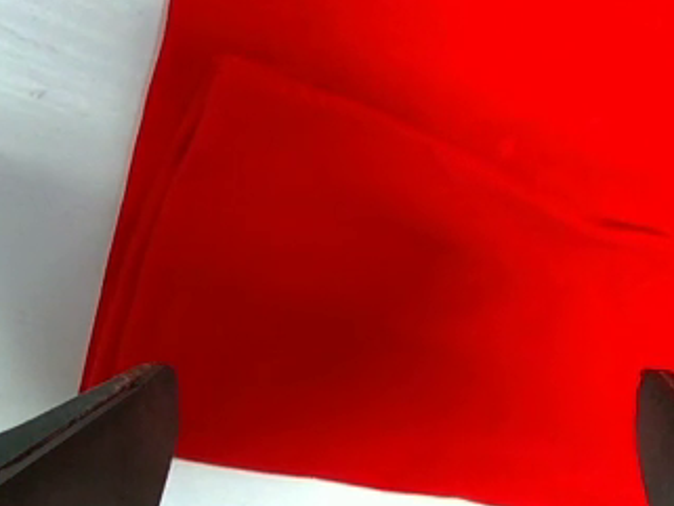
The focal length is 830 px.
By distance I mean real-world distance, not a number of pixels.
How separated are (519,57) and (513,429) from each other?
0.11m

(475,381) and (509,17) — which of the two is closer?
(509,17)

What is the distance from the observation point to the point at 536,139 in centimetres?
19.8

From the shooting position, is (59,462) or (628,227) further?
(628,227)

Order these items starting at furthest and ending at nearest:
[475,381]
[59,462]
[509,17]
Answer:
[475,381], [509,17], [59,462]

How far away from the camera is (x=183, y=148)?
0.636 feet

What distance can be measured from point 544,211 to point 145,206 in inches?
3.84

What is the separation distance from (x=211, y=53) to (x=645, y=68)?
0.329ft

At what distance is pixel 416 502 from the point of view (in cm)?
25.5

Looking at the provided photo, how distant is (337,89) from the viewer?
0.621 feet

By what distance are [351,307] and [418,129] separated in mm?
50

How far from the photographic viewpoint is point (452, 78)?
0.19 m

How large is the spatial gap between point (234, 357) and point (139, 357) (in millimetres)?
24

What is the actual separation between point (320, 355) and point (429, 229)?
0.04m

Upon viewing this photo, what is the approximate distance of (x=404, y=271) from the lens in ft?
0.69

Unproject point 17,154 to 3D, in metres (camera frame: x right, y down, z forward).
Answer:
(-0.070, -0.022, 0.193)

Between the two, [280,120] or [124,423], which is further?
[280,120]

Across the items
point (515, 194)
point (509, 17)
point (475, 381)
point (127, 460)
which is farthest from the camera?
point (475, 381)

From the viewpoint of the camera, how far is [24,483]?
100 millimetres

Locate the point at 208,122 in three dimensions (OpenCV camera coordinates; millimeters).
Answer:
(-28, -29, 191)

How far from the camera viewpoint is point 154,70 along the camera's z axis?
18.6cm

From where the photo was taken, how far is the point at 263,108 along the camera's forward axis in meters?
0.19

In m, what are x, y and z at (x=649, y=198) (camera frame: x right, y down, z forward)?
(0.081, -0.014, 0.207)
